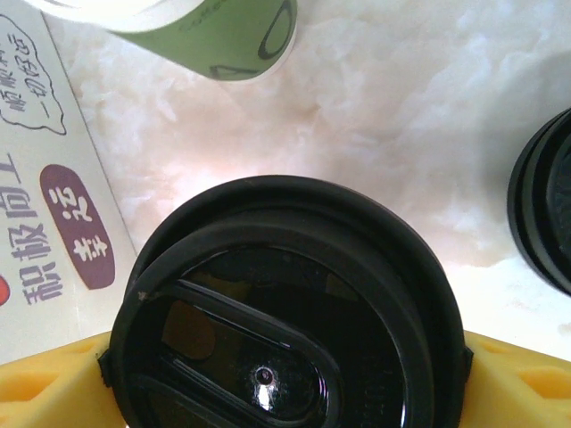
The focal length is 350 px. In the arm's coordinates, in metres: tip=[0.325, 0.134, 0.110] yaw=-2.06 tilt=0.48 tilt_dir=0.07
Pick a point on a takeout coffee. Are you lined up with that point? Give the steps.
Takeout coffee: at (286, 276)
Spot straight below the gripper: (288, 350)
Gap right in the image ~ 0.005 m
Gap up in the image ~ 0.024 m
Image right, in the arm's axes = (cos(yaw), sin(yaw)) = (cos(-2.06), sin(-2.06)) = (-0.470, -0.883)
Image up, in the arm's axes = (-sin(yaw), cos(yaw)) = (0.883, -0.470)
Move = gap right * image right + gap up * image up = 0.005 * (-0.470, -0.883) + 0.024 * (0.883, -0.470) = (0.019, -0.016) m
New position = tip + move = (0.325, 0.134) + (0.019, -0.016) = (0.344, 0.118) m
Distance to move = sqrt(0.019**2 + (-0.016)**2) = 0.025 m
Lined up (within 0.02 m)? 0.025 >= 0.02, so no
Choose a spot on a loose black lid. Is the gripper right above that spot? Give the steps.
Loose black lid: at (546, 214)
Spot straight below the gripper: (288, 350)
Gap right in the image ~ 0.084 m
Gap up in the image ~ 0.034 m
Image right, in the arm's axes = (cos(yaw), sin(yaw)) = (cos(-2.06), sin(-2.06)) = (-0.470, -0.883)
Image up, in the arm's axes = (-sin(yaw), cos(yaw)) = (0.883, -0.470)
Move = gap right * image right + gap up * image up = 0.084 * (-0.470, -0.883) + 0.034 * (0.883, -0.470) = (-0.009, -0.090) m
New position = tip + move = (0.325, 0.134) + (-0.009, -0.090) = (0.316, 0.044) m
Distance to move = sqrt((-0.009)**2 + (-0.090)**2) = 0.090 m
Lined up (within 0.02 m)? 0.090 >= 0.02, so no
